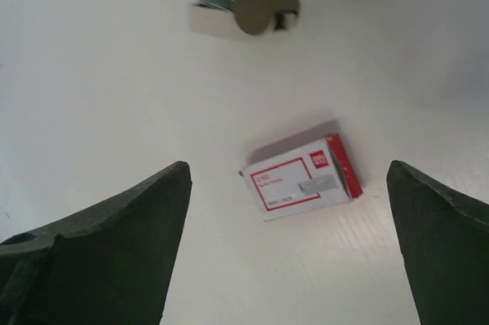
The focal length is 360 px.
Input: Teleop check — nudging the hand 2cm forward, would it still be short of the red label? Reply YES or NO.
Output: YES.
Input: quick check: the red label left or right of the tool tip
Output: Right.
